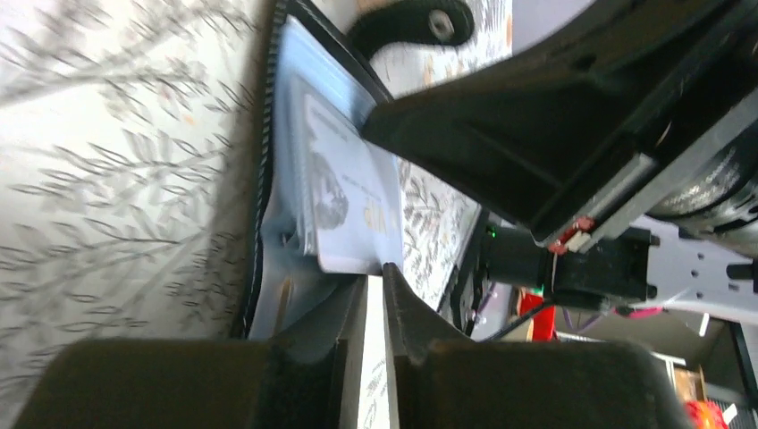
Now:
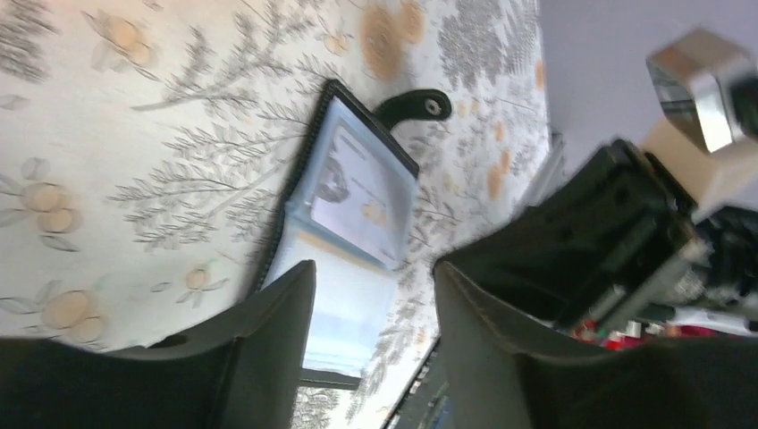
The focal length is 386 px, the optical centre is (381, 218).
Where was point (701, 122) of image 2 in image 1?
out of view
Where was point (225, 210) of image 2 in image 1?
[163, 284]
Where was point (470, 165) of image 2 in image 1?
hidden
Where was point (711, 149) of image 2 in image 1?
out of view
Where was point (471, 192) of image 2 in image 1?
hidden
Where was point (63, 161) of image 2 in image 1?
out of view
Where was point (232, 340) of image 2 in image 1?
on the gripper
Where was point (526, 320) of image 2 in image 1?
on the gripper
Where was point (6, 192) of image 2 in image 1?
out of view
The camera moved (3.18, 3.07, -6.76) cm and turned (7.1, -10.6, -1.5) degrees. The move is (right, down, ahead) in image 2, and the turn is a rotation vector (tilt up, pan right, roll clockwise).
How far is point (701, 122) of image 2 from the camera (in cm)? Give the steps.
Same point in image 1: out of view, so can't triangulate
Estimated depth: about 16.1 cm
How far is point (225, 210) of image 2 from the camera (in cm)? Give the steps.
Same point in image 1: (163, 284)
Lens distortion: small
Without the rotation = (163, 284) rotated by (-7.1, 10.6, 1.5) degrees = (243, 322)
Disparity in y = 322 - 210 = 112 px
Pixels from centre = 322 - 218 = 104 px
Depth = (focal length * move down - pixels from centre * move ahead) / disparity = (386 * 3.07 - 104 * (-6.76)) / 112 = (1185.02 - (-703.04)) / 112 = 1888.06 / 112 = 16.9 cm
